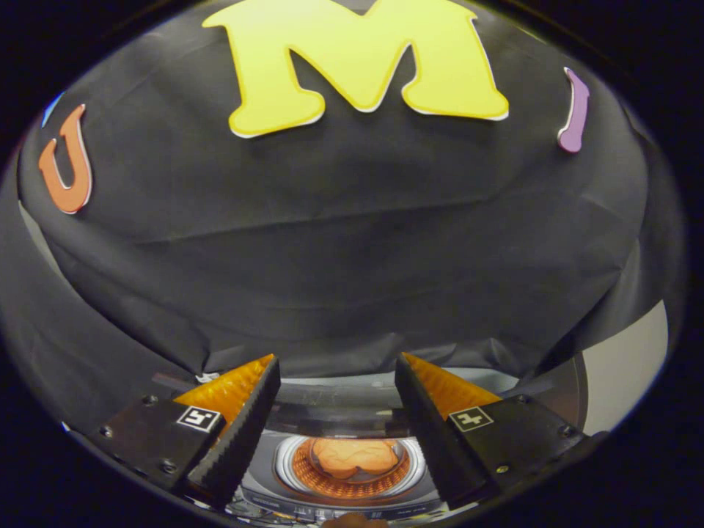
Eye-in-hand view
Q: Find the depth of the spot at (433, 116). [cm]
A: 23.8 cm.
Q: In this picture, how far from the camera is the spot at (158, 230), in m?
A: 0.361 m.
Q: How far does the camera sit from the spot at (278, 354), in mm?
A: 970 mm.
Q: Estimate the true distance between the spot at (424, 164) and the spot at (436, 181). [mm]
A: 41 mm.
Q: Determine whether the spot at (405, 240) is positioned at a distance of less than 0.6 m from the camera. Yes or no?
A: Yes.
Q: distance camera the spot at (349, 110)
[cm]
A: 23.4 cm.
